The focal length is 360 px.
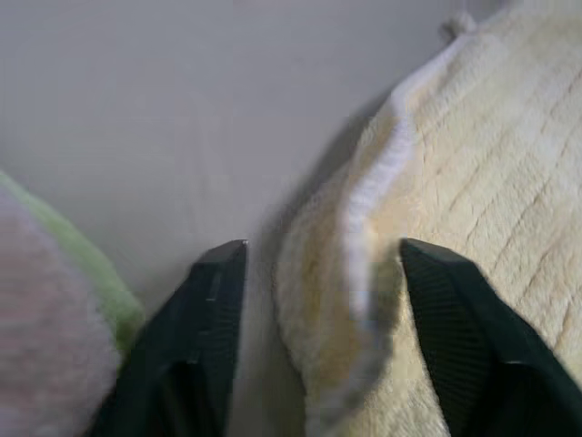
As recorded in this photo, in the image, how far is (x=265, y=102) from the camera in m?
0.18

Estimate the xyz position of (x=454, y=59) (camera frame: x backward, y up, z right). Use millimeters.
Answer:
(-193, 88, 88)

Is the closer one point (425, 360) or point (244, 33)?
point (425, 360)

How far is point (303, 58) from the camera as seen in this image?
0.656ft

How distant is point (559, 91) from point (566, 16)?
3.69 inches

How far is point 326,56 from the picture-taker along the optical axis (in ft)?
0.67

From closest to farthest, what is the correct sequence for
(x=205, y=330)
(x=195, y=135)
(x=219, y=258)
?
(x=205, y=330)
(x=219, y=258)
(x=195, y=135)

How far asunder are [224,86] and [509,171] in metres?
0.14

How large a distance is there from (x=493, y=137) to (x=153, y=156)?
0.15m

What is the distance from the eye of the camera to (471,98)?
17.5 centimetres

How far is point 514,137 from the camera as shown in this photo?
0.17 meters

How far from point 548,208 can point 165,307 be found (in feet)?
0.49

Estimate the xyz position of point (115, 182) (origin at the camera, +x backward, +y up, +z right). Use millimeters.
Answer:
(-145, 16, -72)

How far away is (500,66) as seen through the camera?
0.20 m

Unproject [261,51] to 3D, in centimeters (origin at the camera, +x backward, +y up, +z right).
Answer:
(-20.0, 9.5, -1.7)

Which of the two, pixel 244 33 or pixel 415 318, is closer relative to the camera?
pixel 415 318

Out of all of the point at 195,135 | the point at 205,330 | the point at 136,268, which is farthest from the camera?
the point at 195,135

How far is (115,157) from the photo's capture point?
0.15 metres

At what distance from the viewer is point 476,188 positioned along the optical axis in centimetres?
14.3

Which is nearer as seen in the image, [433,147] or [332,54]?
[433,147]

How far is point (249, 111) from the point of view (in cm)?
17.4

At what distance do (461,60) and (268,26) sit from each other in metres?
0.11
